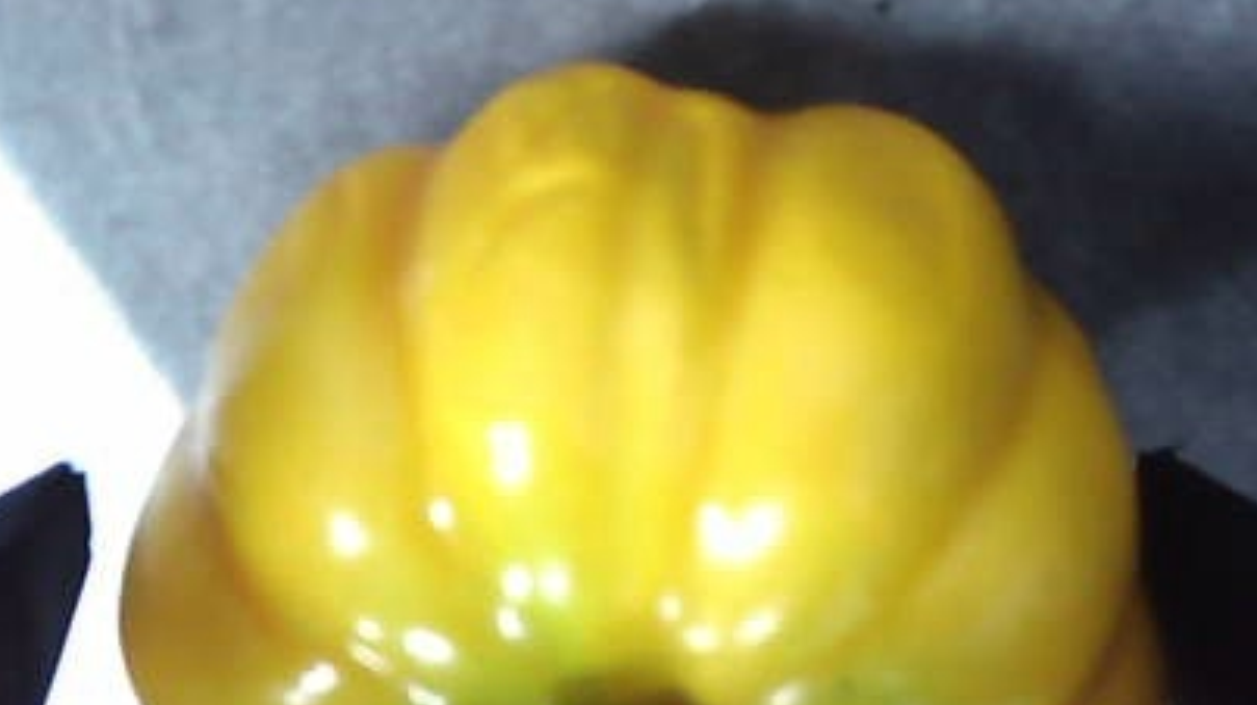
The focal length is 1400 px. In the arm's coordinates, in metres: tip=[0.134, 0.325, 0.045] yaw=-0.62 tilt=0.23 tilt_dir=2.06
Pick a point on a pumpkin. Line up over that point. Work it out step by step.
Pumpkin: at (647, 516)
Where the gripper would land: (619, 505)
Gap right in the picture ≈ 0.007 m
Gap up in the picture ≈ 0.016 m
Picture right, in the arm's axes = (cos(yaw), sin(yaw)) = (cos(-0.62), sin(-0.62)) = (0.814, -0.581)
Picture up, in the arm's axes = (-sin(yaw), cos(yaw)) = (0.581, 0.814)
Move = gap right × picture right + gap up × picture up = 0.007 × (0.814, -0.581) + 0.016 × (0.581, 0.814) = (0.015, 0.009) m
Target = tip + move = (0.134, 0.325) + (0.015, 0.009) = (0.149, 0.334) m
Distance to move = √(0.015² + 0.009²) = 0.017 m
Lined up before moving (within 0.02 m)? 0.017 < 0.02, so yes
